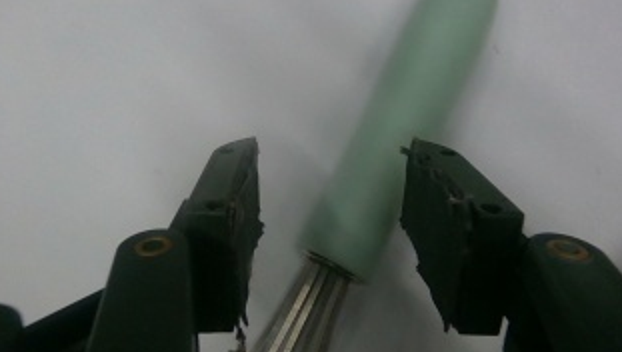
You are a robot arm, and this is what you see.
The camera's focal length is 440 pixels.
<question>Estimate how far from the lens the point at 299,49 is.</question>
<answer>About 15.0 cm</answer>
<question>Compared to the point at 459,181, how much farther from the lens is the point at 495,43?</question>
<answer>About 6.7 cm</answer>
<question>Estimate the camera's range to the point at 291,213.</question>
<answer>About 13.7 cm</answer>
